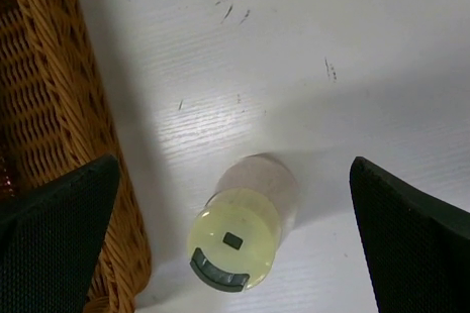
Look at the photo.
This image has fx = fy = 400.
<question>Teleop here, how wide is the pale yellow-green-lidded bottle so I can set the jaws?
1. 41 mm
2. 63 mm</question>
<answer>1</answer>
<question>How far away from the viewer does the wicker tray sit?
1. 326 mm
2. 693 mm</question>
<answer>1</answer>
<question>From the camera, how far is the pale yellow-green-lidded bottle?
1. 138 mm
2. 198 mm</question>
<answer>2</answer>
